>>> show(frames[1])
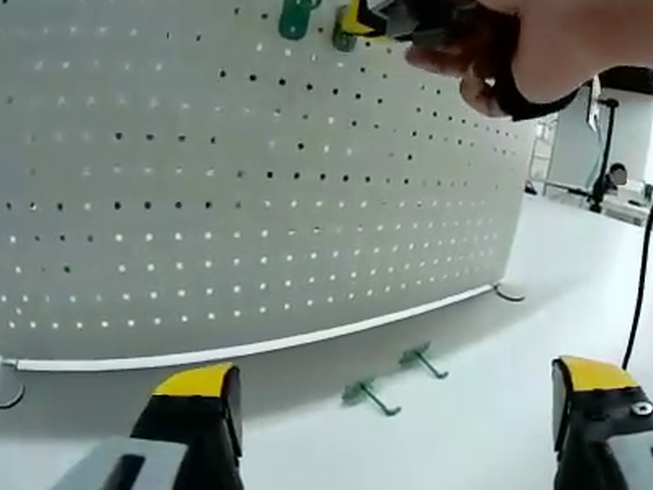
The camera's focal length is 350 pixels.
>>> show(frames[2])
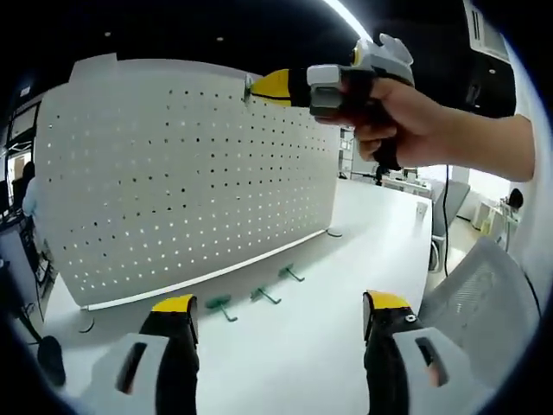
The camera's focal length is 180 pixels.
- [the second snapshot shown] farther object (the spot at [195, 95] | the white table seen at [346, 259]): the white table seen at [346, 259]
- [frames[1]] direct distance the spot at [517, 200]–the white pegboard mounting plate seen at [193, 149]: 479 mm
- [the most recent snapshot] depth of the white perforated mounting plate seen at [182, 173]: 248 mm
